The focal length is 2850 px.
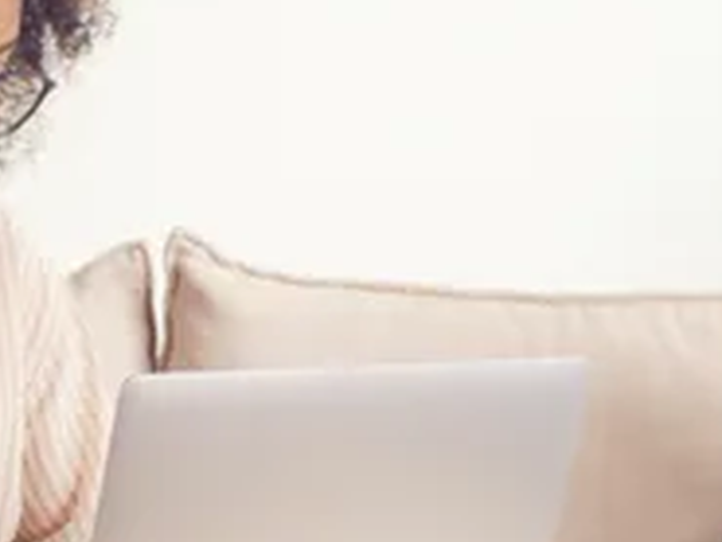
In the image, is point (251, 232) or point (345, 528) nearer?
point (345, 528)

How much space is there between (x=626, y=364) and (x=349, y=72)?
2.02 feet

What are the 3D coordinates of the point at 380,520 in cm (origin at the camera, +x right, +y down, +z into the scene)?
(1, 12, 141)

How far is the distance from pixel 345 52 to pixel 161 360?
608 mm

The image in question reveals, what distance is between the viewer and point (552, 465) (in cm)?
149

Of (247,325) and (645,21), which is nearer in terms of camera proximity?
(247,325)

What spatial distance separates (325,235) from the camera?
138 inches

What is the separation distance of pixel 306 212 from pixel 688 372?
0.62 metres

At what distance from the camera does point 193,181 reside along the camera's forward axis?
3488 mm

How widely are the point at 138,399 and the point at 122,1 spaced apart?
7.30 feet

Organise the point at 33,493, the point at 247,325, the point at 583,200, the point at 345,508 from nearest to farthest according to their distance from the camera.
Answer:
the point at 345,508 → the point at 33,493 → the point at 247,325 → the point at 583,200

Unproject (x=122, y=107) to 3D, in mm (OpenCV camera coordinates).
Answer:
(-290, -200, 3469)

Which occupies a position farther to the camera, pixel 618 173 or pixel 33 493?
pixel 618 173

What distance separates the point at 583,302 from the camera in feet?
10.3

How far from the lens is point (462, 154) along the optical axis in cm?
353

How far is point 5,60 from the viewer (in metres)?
1.61

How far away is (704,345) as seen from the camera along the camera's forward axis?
3.11m

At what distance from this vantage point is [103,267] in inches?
120

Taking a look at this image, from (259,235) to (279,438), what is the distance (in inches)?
85.4

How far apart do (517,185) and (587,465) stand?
567 millimetres

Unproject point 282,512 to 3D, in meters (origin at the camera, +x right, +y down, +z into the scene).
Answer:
(-0.04, 0.11, 1.36)

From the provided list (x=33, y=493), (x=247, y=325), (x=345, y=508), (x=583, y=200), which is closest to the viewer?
(x=345, y=508)

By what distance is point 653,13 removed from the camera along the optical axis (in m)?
3.55
